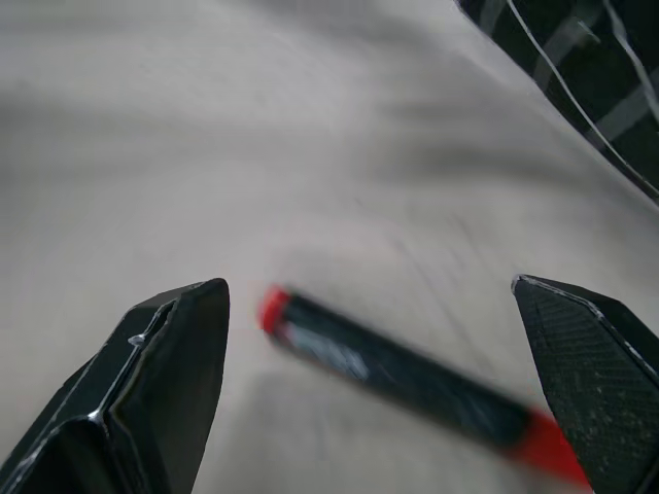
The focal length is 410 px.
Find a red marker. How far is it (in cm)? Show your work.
Location: (401, 376)
Opposite edges: (416, 411), (439, 364)
Apparent size = √((439 − 416)² + (411 − 364)²) = 52 px
Real size ≈ 1.6 cm
Distance from the camera = focal length × real size ÷ apparent size = 410 × 1.6 ÷ 52 = 12.6 cm
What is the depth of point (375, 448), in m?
0.122
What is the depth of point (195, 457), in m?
0.073
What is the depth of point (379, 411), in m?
0.128
